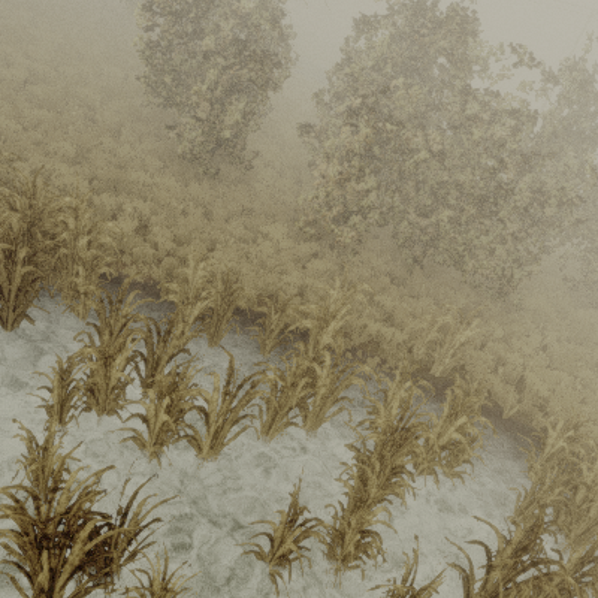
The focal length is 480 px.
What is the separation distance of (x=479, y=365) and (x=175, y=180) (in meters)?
8.06

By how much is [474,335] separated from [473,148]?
4.24 metres

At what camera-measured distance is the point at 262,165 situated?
1366 centimetres

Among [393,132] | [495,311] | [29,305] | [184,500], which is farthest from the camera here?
[495,311]

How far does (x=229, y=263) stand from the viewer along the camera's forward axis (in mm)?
9165

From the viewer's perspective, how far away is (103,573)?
15.5ft

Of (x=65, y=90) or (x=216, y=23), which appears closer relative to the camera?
(x=216, y=23)

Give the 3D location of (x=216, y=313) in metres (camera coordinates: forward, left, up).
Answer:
(7.39, 1.17, -0.15)

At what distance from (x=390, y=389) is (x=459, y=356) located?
2182mm

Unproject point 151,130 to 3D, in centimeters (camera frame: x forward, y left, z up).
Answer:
(1359, 407, 480)

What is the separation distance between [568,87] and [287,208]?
7.90m

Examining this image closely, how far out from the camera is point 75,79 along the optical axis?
14.9 meters

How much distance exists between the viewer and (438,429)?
658cm

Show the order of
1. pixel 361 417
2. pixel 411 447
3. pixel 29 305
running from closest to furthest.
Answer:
pixel 411 447, pixel 29 305, pixel 361 417

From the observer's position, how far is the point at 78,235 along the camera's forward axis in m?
6.99

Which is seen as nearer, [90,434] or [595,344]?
[90,434]

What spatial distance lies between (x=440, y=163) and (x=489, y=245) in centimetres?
218

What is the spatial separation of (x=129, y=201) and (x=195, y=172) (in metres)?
2.50

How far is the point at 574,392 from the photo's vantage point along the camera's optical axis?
8995 mm

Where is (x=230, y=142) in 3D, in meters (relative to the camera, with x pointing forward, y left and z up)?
(11.44, 1.60, 3.82)

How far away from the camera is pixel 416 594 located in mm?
4731

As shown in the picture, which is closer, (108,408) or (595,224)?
(108,408)

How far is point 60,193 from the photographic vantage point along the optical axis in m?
9.69
